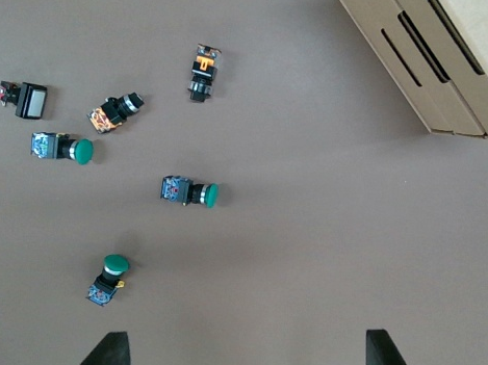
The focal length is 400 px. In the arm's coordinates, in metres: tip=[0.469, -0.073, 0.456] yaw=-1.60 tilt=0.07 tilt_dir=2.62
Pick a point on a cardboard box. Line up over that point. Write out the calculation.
Cardboard box: at (486, 28)
Spot straight below the gripper: (274, 177)
Offset right in the picture ≈ 0.184 m
Offset up in the picture ≈ 0.161 m
Picture right, in the arm's axes = (cos(yaw), sin(yaw)) = (cos(-1.60), sin(-1.60)) = (-0.029, -1.000)
Picture up, in the arm's axes = (-sin(yaw), cos(yaw)) = (1.000, -0.029)
Move = offset right × picture right + offset up × picture up = 0.184 × (-0.029, -1.000) + 0.161 × (1.000, -0.029) = (0.156, -0.189) m
Goal = tip + move = (0.469, -0.073) + (0.156, -0.189) = (0.625, -0.262) m
Length of the move = √(0.156² + (-0.189)²) = 0.245 m
Lined up to begin with (within 0.02 m)? 0.245 ≥ 0.02, so no
